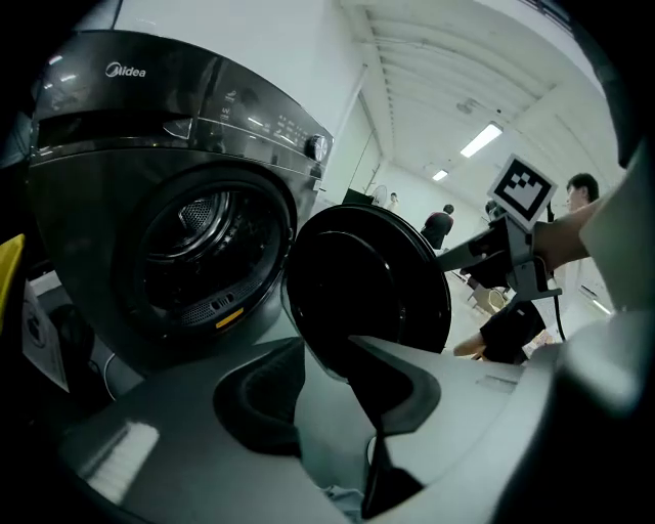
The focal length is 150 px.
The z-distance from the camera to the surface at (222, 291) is 40.1 cm.
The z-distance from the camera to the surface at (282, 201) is 34.8 cm.
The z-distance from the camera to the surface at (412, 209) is 452.3 cm.
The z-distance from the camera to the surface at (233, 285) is 43.1 cm.
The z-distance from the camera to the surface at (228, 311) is 39.5 cm.
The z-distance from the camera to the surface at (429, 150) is 283.8 cm.
